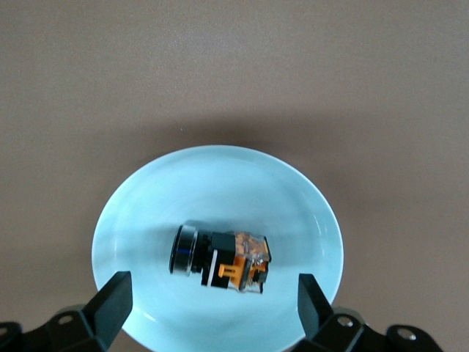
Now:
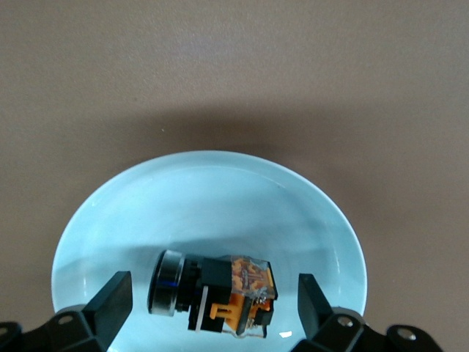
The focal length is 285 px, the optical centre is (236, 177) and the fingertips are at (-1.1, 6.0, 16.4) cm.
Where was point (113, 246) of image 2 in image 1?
[140, 224]
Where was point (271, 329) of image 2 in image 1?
[266, 287]
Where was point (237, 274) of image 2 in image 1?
[240, 244]
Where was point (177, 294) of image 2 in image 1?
[193, 258]
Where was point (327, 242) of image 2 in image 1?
[312, 222]
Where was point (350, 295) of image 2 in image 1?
[330, 265]
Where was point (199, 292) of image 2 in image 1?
[210, 256]
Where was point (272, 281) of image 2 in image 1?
[267, 249]
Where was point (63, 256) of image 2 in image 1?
[101, 231]
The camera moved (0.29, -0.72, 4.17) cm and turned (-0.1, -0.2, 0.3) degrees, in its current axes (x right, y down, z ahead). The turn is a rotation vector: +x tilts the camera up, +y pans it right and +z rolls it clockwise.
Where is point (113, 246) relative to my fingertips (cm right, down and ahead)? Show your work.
Same point in image 1: (140, 224)
Lens distortion: small
Without the rotation = (140, 224) rotated by (0.1, 0.2, -0.3) degrees = (141, 224)
Disparity in x = 141 - 113 = 28 px
Pixels from centre = 141 - 236 = -95 px
Depth = (focal length * move right - pixels from centre * move ahead) / disparity = (285 * 0.29 - (-95) * 4.17) / 28 = (82.65 - (-396.15)) / 28 = 478.8 / 28 = 17.1 cm
Right of the camera = (x - centre x) * depth / focal length = (113 - 236) * 17.1 / 285 = -7.4 cm
Down from the camera = (y - centre y) * depth / focal length = (246 - 177) * 17.1 / 285 = 4.1 cm
Offset = (right, down, depth) - fingertips = (-7.4, 4.1, 17.1) - (-1.1, 6.0, 16.4) = (-6.3, -1.9, 0.7) cm
Is that point where the fingertips would close? no
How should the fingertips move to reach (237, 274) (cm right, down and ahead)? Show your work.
Same point in image 1: (240, 244)
Lens distortion: small
Without the rotation = (240, 244) rotated by (0.1, 0.2, -0.3) degrees = (241, 243)
Disparity in y = 243 - 274 = -31 px
Pixels from centre = 243 - 177 = 66 px
Depth = (focal length * move down - pixels from centre * move ahead) / disparity = (285 * (-0.72) - 66 * 4.17) / (-31) = (-205.2 - 275.22) / (-31) = -480.42 / (-31) = 15.5 cm
Right of the camera = (x - centre x) * depth / focal length = (237 - 236) * 15.5 / 285 = 0.1 cm
Down from the camera = (y - centre y) * depth / focal length = (274 - 177) * 15.5 / 285 = 5.3 cm
Offset = (right, down, depth) - fingertips = (0.1, 5.3, 15.5) - (-1.1, 6.0, 16.4) = (1.2, -0.7, -0.9) cm
Is that point where the fingertips would close? yes
